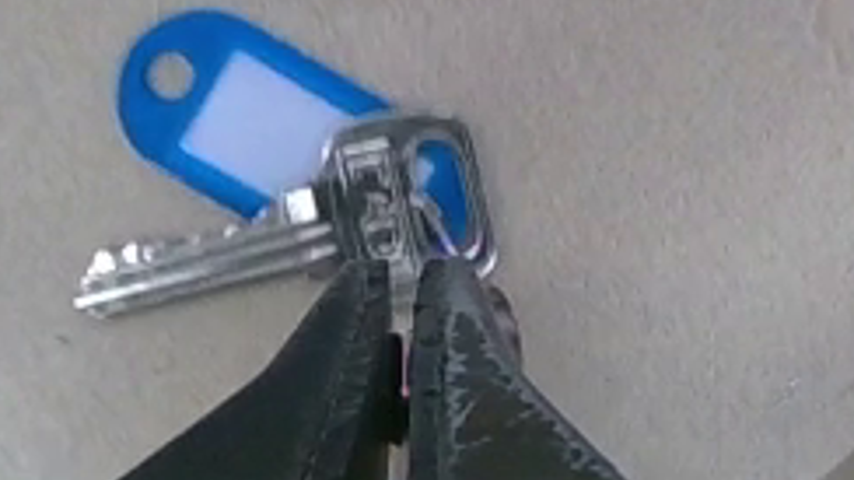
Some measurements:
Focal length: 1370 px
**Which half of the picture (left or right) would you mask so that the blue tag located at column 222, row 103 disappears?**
left

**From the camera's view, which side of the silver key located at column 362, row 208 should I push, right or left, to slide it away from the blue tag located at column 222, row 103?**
left

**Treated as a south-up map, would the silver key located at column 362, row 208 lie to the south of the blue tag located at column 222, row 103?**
no

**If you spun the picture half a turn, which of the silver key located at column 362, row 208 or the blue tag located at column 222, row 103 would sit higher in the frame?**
the silver key

